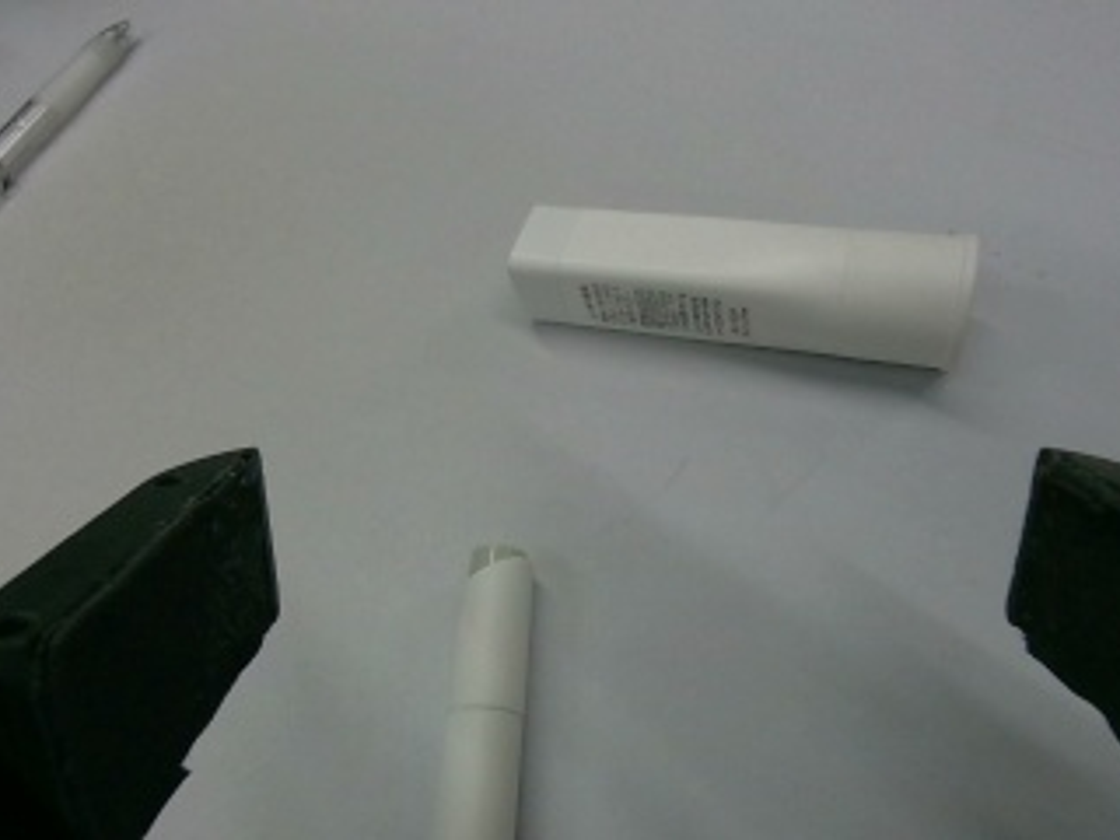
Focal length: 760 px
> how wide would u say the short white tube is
2.4 cm
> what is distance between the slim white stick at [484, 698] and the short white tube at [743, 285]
8.6 cm
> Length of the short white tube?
8.7 cm
